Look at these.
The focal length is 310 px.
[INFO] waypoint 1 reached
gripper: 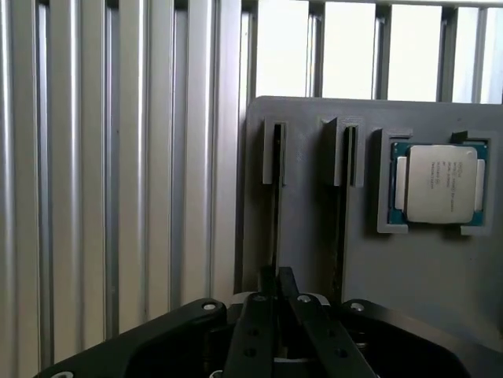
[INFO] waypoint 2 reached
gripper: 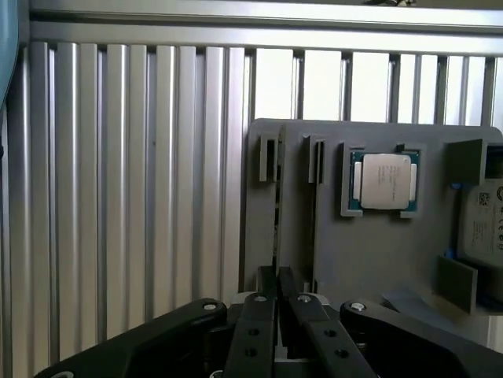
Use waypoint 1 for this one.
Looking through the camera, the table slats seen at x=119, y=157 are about 18.8 cm away.
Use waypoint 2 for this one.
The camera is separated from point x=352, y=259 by 25.2 cm.
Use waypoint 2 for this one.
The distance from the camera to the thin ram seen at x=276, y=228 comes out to 25.0 cm.
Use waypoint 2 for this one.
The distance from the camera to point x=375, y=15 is 25.1 cm.
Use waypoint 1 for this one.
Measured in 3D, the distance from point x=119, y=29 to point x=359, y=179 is 16.6 cm.
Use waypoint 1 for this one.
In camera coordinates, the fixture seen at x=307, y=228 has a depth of 18.1 cm.
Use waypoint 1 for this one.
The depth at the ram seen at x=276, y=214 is 17.4 cm.
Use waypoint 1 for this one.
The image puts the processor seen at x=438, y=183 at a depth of 16.6 cm.
